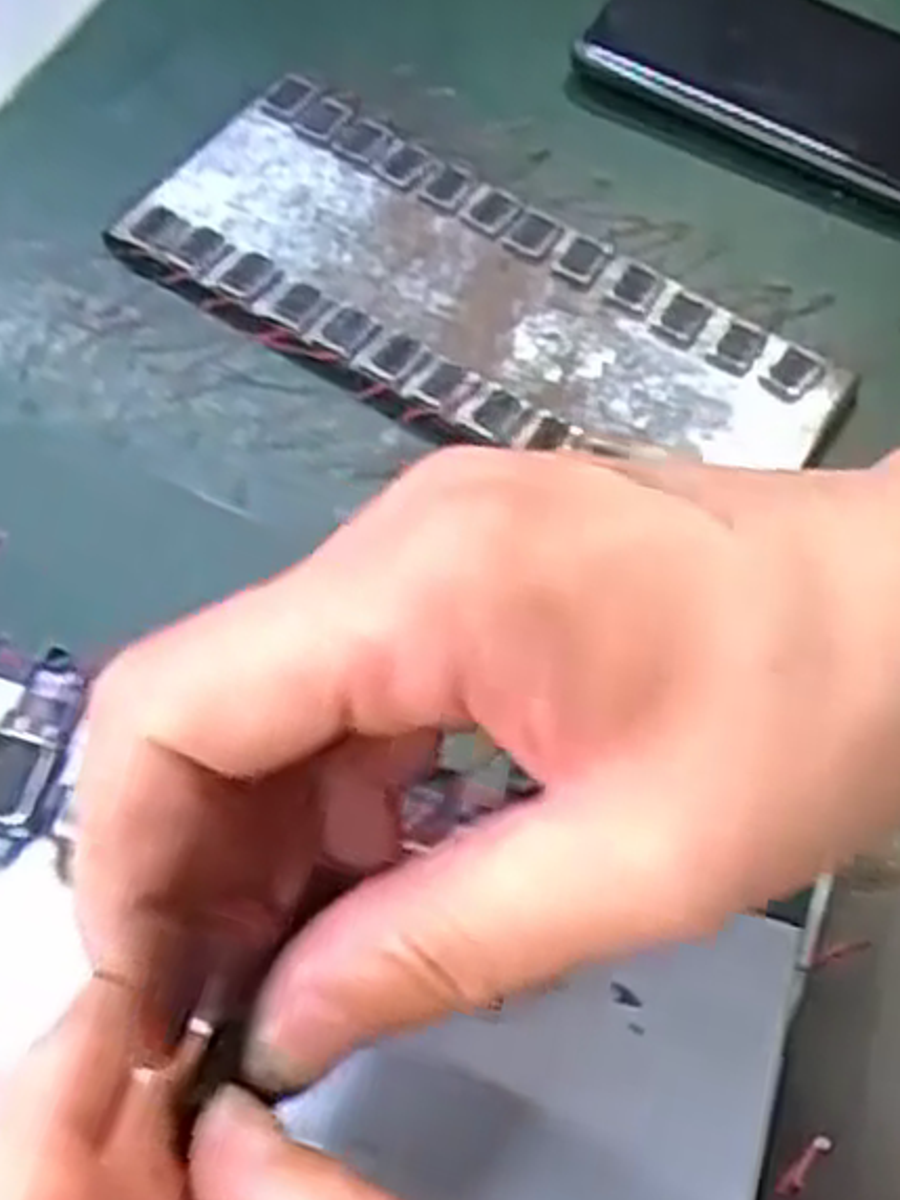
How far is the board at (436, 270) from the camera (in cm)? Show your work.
Opposite edges: (207, 144), (805, 466)
Actual size ≈ 19.1 cm
Size in pixels = sqrt((805 - 207)^2 + (466 - 144)^2) = 679 px
Focal length ≈ 1490 px
Depth = focal length * actual size / size in pixels = 1490 * 19.1 / 679 = 41.9 cm
